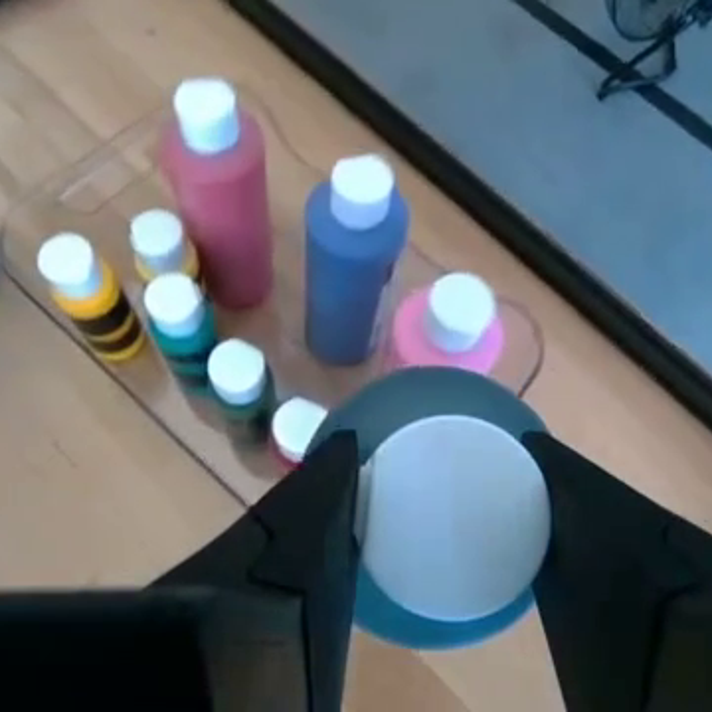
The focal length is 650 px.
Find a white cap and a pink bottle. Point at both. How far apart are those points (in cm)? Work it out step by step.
White cap: at (204, 101), depth: about 28.8 cm
Pink bottle: at (214, 145), depth: about 30.1 cm
Gap across the image: about 1.6 cm
Depth gap = 30.1 - 28.8 = 1.3 cm
Total distance = sqrt(gap across the image^2 + depth gap^2) = sqrt(1.6^2 + 1.3^2) = 2.1 cm
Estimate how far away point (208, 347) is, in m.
0.352
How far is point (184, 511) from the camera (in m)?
0.378
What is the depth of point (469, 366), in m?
0.279
